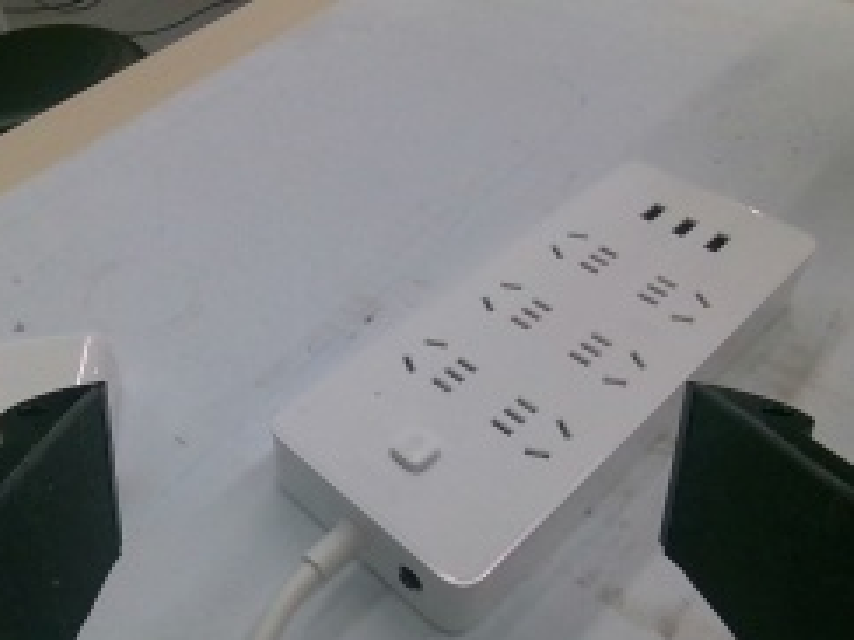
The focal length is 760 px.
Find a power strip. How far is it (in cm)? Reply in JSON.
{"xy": [456, 445], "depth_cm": 23.4}
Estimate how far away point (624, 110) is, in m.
0.423
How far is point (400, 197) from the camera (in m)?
0.378
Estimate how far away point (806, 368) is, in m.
0.287
